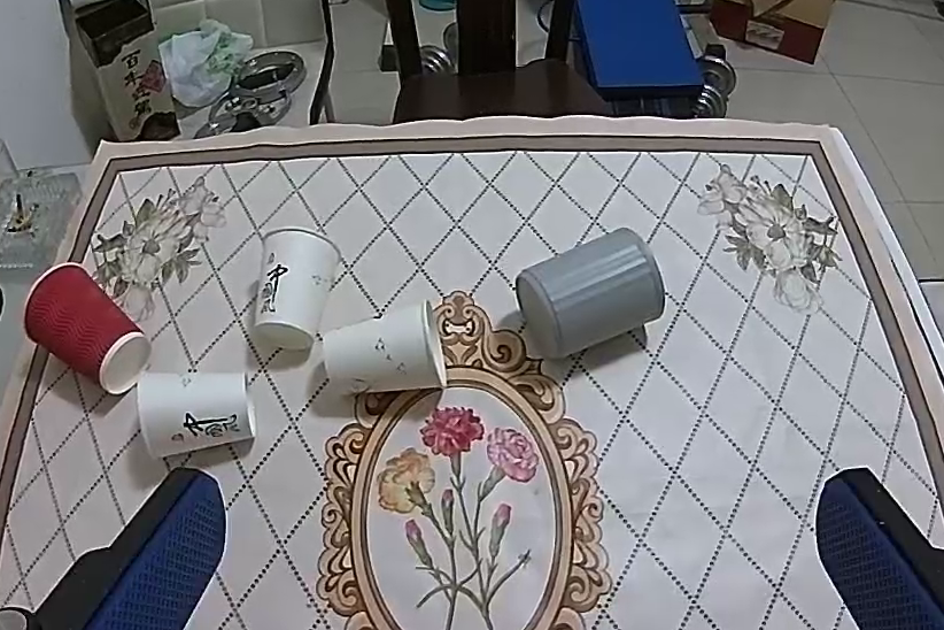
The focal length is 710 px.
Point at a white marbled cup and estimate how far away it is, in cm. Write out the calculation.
Pixel: (386, 350)
Endpoints: (371, 319), (387, 392)
Span in the image = √((387 − 371)² + (392 − 319)²) = 75 px
Physical span ≈ 5.9 cm
Distance from the camera = focal length × physical span / span in the image = 710 × 5.9 / 75 = 55.9 cm
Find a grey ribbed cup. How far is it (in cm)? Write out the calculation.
Pixel: (590, 290)
Endpoints: (569, 249), (608, 342)
Span in the image = √((608 − 569)² + (342 − 249)²) = 101 px
Physical span ≈ 8.3 cm
Distance from the camera = focal length × physical span / span in the image = 710 × 8.3 / 101 = 58.3 cm
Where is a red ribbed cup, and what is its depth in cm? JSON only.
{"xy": [82, 321], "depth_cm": 53.0}
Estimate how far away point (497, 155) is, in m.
0.762
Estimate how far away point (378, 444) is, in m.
0.551
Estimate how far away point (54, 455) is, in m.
0.521
